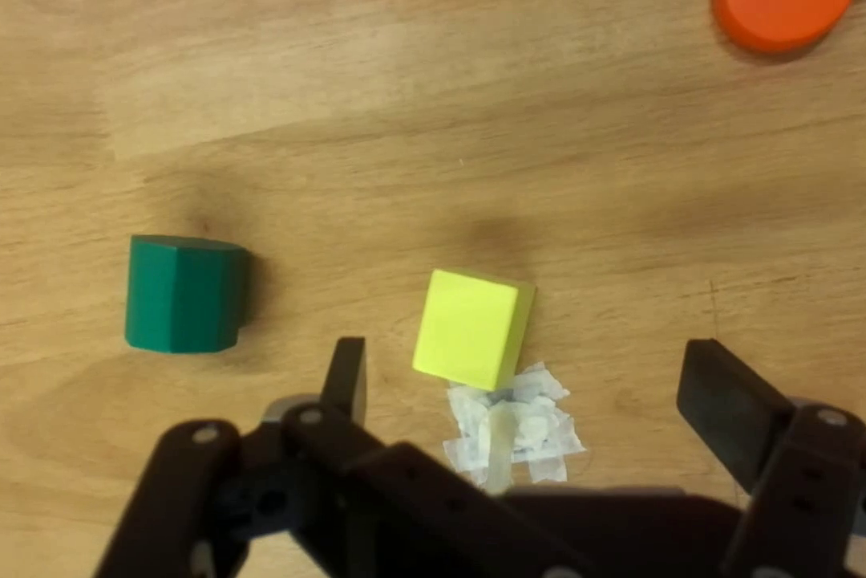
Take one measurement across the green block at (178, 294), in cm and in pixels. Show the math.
Physical size ≈ 4.0 cm
Opposite edges: (127, 291), (246, 300)
Size in the image = √((246 - 127)² + (300 - 291)²) = 119 px
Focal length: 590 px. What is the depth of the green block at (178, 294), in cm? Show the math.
Distance from the camera = focal length · physical size / size in the image = 590 · 4.0 / 119 = 19.8 cm
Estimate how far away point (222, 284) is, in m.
0.209
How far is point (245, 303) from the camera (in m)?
0.231
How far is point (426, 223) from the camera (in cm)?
21.5
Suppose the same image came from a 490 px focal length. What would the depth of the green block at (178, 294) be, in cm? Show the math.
Distance from the camera = focal length · physical size / size in the image = 490 · 4.0 / 119 = 16.5 cm
